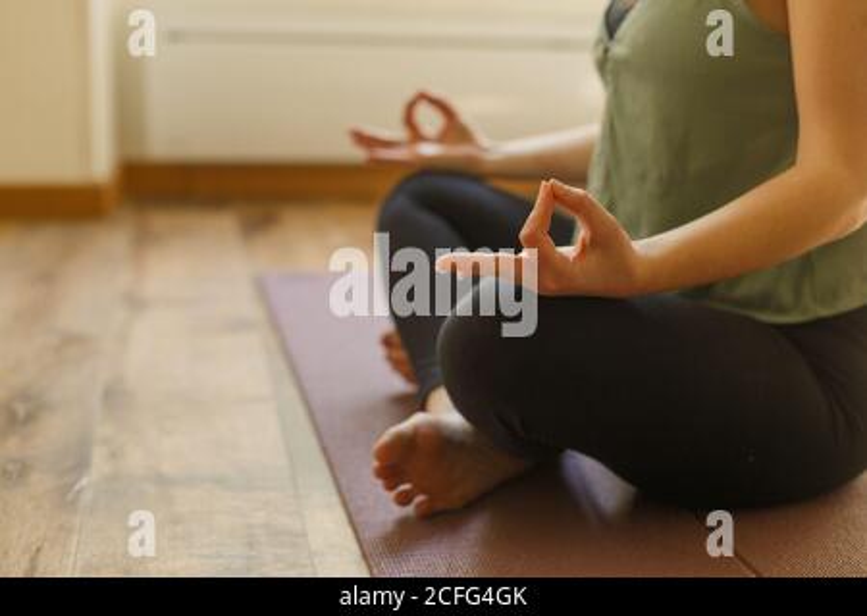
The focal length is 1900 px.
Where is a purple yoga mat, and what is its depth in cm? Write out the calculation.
Location: (490, 526)
Edges: (262, 287), (748, 572)
Size in pixels = √((748 − 262)² + (572 − 287)²) = 563 px
Real size ≈ 58.0 cm
Distance = focal length × real size / size in pixels = 1900 × 58.0 / 563 = 195.7 cm
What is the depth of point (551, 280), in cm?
171.6
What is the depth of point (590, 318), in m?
1.82
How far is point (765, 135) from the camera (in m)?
1.87
